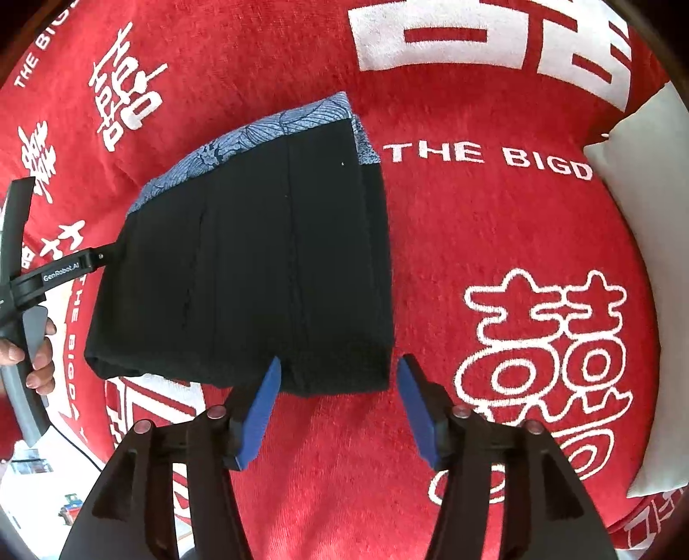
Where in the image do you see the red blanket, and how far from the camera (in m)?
[495, 224], 0.179 m

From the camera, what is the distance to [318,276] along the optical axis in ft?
0.458

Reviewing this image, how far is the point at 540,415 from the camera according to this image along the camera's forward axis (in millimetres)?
134

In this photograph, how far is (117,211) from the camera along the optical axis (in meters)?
0.367

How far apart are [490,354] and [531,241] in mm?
96

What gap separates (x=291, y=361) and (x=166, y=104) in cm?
30.1

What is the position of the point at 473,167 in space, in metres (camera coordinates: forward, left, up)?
(0.198, -0.119, 0.113)

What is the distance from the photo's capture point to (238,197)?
16.8 centimetres

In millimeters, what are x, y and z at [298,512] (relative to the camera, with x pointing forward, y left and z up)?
(159, 32, -172)

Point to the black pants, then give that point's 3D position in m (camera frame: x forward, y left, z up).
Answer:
(259,259), at (0.152, 0.047, 0.021)

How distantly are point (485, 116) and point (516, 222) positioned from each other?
0.123m

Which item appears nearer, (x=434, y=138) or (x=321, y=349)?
(x=321, y=349)

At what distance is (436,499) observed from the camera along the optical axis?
0.457 ft

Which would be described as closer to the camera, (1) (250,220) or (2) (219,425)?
(2) (219,425)

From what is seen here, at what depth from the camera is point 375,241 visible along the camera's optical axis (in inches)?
5.56

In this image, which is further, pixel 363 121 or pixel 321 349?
pixel 363 121

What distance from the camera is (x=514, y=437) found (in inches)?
2.54

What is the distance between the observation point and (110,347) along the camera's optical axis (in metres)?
0.158

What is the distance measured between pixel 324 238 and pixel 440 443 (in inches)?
4.45
